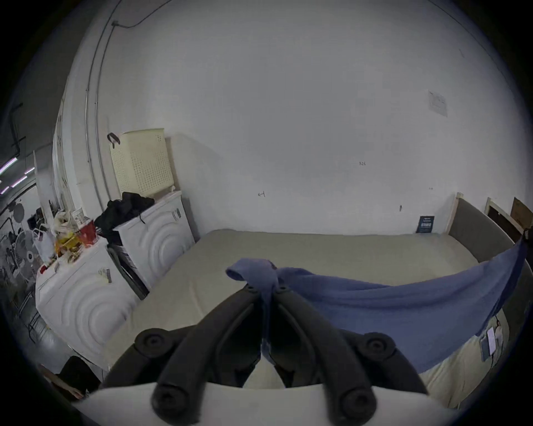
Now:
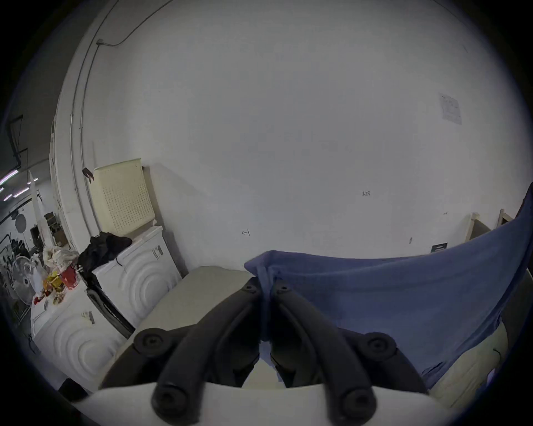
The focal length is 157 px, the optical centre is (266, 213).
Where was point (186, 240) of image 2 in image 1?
[202, 205]
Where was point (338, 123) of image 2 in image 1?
[342, 107]
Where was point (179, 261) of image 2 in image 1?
[193, 226]
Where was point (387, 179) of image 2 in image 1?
[379, 154]
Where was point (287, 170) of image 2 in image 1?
[300, 141]
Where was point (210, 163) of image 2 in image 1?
[234, 133]
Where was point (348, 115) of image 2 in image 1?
[350, 102]
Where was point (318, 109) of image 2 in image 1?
[327, 96]
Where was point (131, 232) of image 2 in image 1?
[153, 194]
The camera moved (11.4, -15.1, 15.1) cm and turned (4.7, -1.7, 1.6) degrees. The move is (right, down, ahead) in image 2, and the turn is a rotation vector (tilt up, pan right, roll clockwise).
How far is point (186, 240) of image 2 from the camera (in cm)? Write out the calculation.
Match in image 1: (202, 205)
Lens distortion: too large to triangulate
Estimated depth ≈ 105.4 cm
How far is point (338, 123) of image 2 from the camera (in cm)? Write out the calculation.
Match in image 1: (342, 107)
Lens distortion: too large to triangulate
Estimated depth ≈ 57.0 cm
